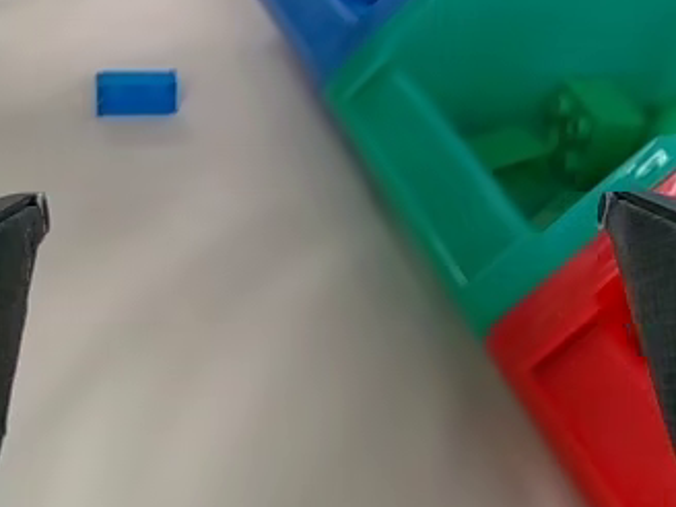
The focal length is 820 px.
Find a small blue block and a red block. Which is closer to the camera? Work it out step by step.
Small blue block: at (124, 91), depth ≈ 30.9 cm
Red block: at (563, 349), depth ≈ 19.3 cm
Comparison: 19.3 < 30.9
Closer to the camera: red block
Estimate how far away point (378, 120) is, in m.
0.27
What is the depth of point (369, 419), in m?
0.21
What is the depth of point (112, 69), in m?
0.34
